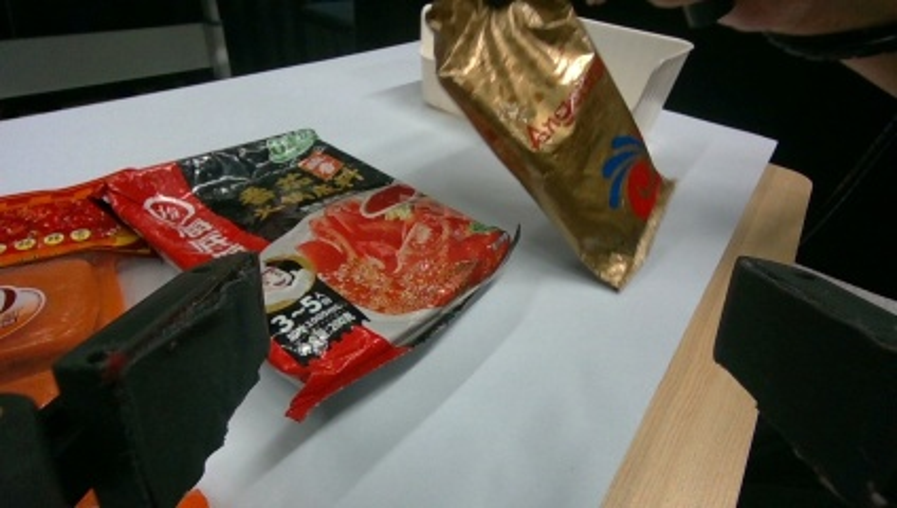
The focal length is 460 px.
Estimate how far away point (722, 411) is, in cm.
21.3
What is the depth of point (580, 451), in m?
0.186
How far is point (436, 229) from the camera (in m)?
0.240
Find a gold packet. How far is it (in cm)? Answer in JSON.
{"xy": [521, 68], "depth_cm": 23.2}
